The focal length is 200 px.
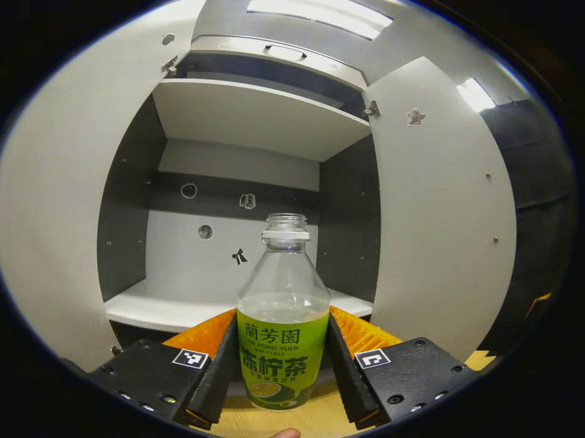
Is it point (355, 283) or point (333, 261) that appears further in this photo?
point (333, 261)

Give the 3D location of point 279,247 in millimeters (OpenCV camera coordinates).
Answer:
(-8, 19, 114)

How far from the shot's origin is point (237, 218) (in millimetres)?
492

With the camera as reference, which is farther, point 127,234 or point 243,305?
point 127,234

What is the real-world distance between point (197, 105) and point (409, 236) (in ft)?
1.602

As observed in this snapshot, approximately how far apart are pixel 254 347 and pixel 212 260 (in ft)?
1.357

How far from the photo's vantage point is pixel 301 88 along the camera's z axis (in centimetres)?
41.3

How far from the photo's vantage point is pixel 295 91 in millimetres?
426

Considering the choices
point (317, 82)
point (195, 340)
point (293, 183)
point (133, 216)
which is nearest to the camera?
point (195, 340)

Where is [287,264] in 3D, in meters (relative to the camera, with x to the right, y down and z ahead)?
(-0.003, 0.030, 0.109)

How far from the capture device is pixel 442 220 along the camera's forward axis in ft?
0.758

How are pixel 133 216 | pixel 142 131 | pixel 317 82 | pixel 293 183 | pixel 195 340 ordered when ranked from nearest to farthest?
pixel 195 340
pixel 142 131
pixel 133 216
pixel 317 82
pixel 293 183

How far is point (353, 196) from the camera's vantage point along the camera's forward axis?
1.481 ft

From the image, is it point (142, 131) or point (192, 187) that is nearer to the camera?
point (142, 131)

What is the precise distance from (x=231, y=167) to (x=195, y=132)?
0.150 metres

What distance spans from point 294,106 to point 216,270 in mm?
465

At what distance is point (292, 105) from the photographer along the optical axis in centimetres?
32.6

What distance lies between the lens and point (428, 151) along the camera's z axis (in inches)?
9.94

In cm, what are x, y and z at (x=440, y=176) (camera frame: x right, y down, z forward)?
(22.9, -7.5, 23.3)

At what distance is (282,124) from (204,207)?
0.294m

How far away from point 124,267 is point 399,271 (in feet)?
1.634

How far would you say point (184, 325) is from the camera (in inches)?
7.81

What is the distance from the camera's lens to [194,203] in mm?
448
